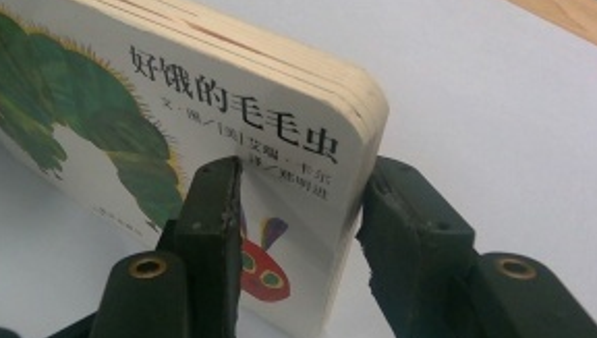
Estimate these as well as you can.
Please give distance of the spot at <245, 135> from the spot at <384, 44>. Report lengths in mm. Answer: 227mm
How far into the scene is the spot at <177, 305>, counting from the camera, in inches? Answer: 2in
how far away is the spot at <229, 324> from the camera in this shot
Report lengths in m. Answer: 0.08m
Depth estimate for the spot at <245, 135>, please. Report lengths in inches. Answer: 4in
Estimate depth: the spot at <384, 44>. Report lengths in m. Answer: 0.29m
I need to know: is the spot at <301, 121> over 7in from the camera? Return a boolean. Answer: False
